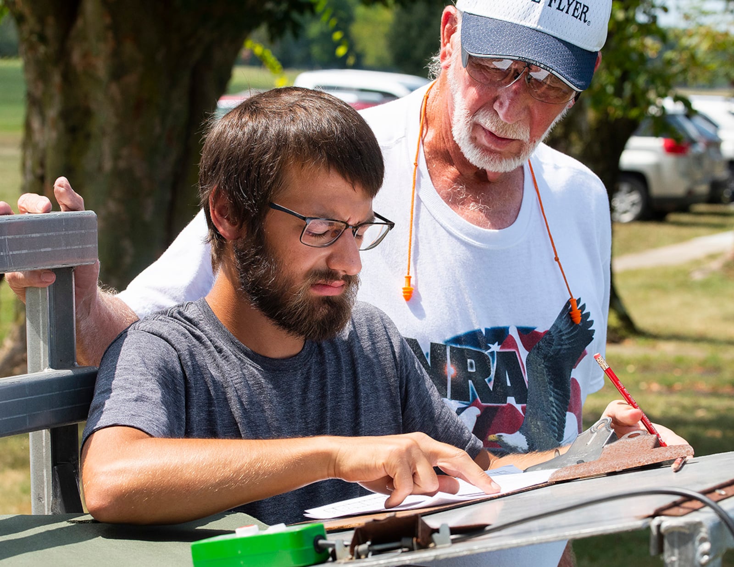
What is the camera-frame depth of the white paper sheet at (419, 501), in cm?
316.2
